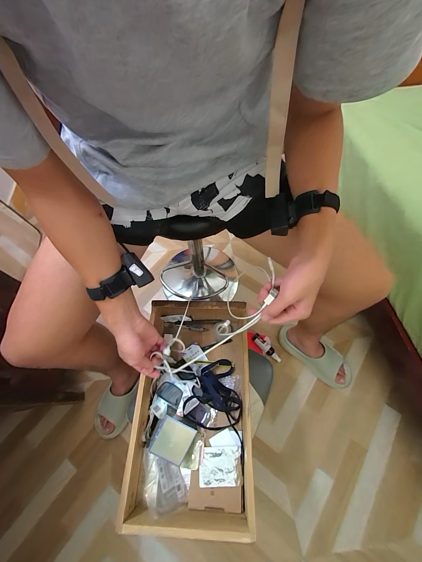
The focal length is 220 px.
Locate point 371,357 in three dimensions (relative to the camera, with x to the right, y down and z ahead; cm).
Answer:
(64.8, 30.9, 90.3)

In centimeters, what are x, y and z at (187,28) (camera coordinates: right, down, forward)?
(-1.6, -17.9, 15.8)

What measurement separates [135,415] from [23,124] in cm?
51.8

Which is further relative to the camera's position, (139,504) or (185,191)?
(139,504)

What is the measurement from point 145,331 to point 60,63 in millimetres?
398

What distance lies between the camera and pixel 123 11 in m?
0.150

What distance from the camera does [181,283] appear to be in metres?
1.086

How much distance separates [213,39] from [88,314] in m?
0.484

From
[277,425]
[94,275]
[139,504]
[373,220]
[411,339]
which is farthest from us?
[277,425]

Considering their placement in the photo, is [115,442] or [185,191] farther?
[115,442]

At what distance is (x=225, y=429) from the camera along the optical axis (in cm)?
52.9

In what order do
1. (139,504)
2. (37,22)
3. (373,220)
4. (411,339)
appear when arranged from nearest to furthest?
(37,22) < (139,504) < (411,339) < (373,220)

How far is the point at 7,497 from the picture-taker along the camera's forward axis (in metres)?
0.808

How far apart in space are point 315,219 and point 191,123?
0.768 feet

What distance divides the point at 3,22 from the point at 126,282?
0.318 metres

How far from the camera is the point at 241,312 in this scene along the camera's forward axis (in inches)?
23.10

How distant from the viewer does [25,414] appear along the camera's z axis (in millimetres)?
929

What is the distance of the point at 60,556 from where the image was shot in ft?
2.302

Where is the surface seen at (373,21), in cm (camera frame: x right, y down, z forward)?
(14.9, -23.9, 20.6)

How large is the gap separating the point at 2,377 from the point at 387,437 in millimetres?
1245

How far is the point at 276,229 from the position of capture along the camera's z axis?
1.302 ft

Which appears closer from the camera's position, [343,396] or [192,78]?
[192,78]

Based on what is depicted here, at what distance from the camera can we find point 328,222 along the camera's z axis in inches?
13.45
